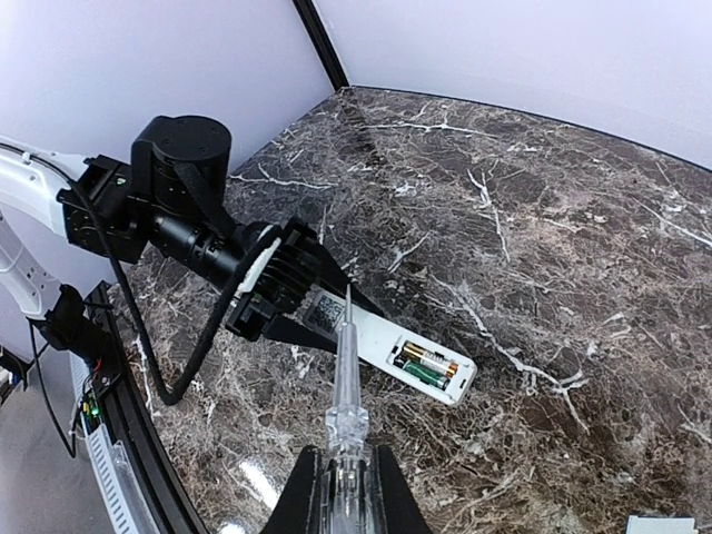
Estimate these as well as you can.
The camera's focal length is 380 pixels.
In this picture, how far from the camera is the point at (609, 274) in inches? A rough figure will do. around 13 in
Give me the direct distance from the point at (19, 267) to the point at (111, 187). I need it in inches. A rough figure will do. around 10 in
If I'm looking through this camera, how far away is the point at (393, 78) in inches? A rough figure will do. around 29 in
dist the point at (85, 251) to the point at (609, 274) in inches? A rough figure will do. around 35 in
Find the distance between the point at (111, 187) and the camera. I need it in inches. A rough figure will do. around 11 in
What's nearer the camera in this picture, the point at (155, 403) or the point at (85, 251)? the point at (155, 403)
